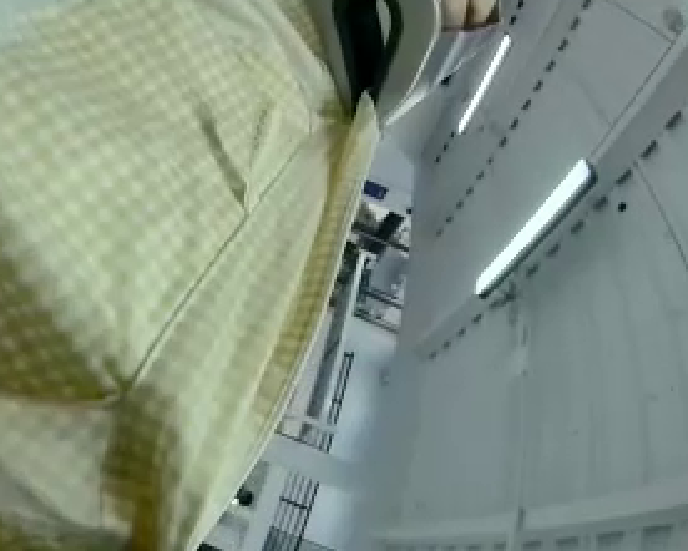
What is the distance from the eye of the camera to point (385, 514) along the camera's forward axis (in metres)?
3.061

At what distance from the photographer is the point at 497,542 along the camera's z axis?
2018 millimetres

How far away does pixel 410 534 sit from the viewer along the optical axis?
256.5 cm

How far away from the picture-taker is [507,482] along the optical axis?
221.2 cm
